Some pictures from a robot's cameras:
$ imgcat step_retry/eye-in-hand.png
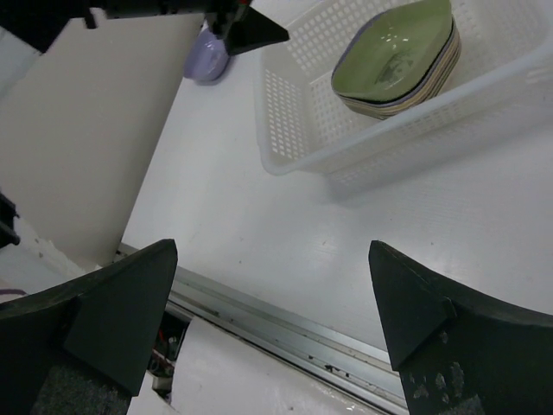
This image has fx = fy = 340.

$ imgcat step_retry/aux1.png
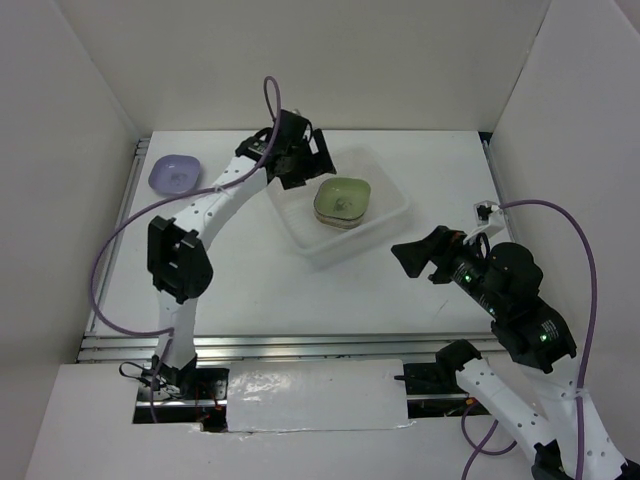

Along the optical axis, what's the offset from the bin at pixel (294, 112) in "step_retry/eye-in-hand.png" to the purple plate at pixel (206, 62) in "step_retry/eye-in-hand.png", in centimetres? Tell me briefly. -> Around 28.6 cm deeper.
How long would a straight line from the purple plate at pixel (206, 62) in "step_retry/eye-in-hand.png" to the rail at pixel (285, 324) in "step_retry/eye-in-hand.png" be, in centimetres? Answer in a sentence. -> I get 65.9 cm.
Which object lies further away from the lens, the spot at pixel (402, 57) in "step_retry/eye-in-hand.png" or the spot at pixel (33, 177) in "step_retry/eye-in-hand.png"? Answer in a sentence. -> I think the spot at pixel (33, 177) in "step_retry/eye-in-hand.png".
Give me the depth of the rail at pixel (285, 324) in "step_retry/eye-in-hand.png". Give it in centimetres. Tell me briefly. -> Approximately 48.5 cm.
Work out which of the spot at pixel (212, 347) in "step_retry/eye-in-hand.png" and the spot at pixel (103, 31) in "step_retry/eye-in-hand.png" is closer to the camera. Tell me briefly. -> Should be the spot at pixel (212, 347) in "step_retry/eye-in-hand.png".
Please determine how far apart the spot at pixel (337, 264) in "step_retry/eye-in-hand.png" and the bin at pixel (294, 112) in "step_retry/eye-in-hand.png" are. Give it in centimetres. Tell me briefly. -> Approximately 25.3 cm.
